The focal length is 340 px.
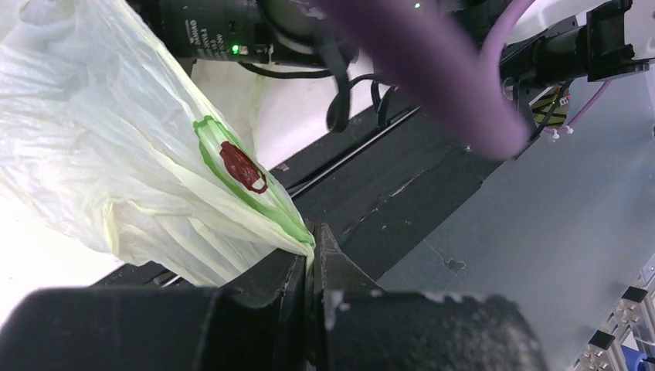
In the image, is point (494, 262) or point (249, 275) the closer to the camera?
point (249, 275)

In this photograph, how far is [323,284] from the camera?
7.8 cm

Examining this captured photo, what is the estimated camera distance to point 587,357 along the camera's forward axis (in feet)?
1.869

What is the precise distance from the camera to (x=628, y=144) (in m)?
0.593

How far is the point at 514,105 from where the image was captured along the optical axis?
1.510 feet

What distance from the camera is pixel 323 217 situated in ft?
1.149

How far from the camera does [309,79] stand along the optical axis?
0.340 metres

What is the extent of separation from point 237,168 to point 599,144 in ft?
2.182

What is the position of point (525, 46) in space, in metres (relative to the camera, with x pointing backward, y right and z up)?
(-0.461, 0.279, 0.199)

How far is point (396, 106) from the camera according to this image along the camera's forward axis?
15.18 inches

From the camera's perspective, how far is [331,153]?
1.167ft

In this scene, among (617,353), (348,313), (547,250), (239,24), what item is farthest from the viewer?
(617,353)

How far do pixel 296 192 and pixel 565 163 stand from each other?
44.5 centimetres

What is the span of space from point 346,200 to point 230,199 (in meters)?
0.251

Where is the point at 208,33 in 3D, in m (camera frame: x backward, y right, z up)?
(-0.181, -0.064, 0.085)

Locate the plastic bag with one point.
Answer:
(116, 154)

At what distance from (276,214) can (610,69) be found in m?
0.462

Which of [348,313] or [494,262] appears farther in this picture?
[494,262]
